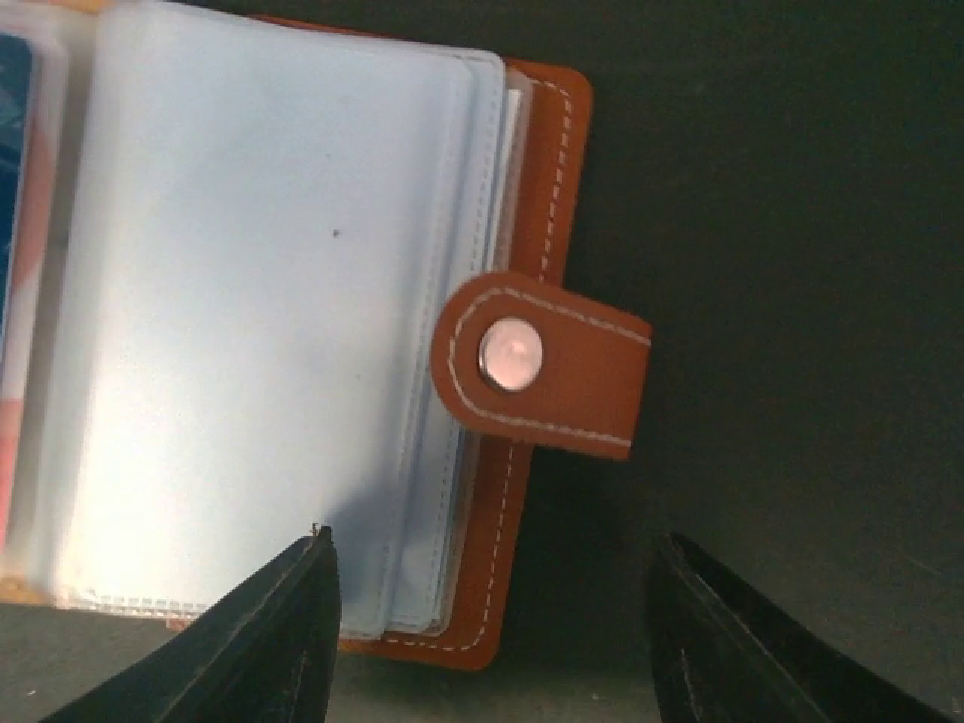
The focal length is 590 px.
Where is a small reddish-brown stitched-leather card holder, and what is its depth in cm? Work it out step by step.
Pixel: (359, 353)
Endpoints: (65, 296), (642, 387)
Size in the image = √((642 − 65)² + (387 − 296)²) = 584 px
Real size ≈ 9.1 cm
Distance = focal length × real size ÷ size in the image = 590 × 9.1 ÷ 584 = 9.2 cm
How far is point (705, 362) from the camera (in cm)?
10.5
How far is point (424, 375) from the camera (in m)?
0.093
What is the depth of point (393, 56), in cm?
9.0
